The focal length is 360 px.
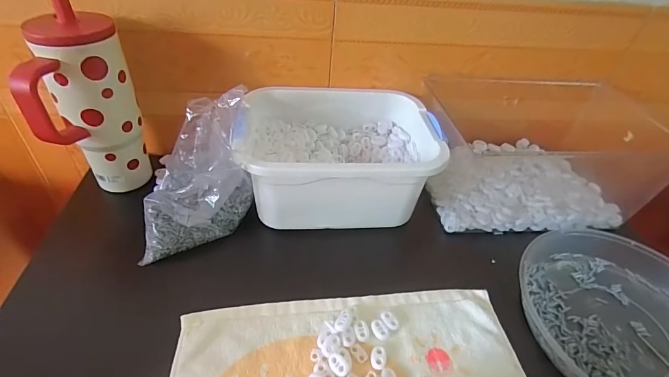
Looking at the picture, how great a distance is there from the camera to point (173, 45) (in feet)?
1.575

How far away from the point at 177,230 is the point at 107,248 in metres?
0.145

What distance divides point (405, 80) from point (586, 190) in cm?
32.6

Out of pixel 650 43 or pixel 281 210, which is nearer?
pixel 281 210

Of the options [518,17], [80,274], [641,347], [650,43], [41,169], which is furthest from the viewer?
[650,43]

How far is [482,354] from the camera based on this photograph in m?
0.367

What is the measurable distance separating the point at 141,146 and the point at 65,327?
236mm

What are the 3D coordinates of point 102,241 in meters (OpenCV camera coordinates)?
(-0.316, 0.072, 0.492)

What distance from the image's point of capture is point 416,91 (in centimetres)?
54.7

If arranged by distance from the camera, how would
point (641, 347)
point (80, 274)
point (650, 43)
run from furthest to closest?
point (650, 43) > point (80, 274) > point (641, 347)

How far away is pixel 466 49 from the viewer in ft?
1.706

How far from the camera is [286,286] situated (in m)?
0.553

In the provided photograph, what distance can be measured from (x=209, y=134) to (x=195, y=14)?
0.161 meters

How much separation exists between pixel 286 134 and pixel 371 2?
0.208m

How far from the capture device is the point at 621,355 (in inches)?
14.82

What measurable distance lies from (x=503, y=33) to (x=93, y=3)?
53.7cm

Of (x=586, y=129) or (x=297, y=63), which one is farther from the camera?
(x=586, y=129)

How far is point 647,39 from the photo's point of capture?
920 mm

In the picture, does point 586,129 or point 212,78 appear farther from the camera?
point 586,129

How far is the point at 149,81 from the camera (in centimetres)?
50.5

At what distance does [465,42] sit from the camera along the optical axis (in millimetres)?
513

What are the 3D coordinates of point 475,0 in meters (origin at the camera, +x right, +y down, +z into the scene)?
(0.189, -0.251, 0.484)

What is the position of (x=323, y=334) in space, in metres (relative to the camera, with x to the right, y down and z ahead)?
(-0.011, 0.147, 0.364)
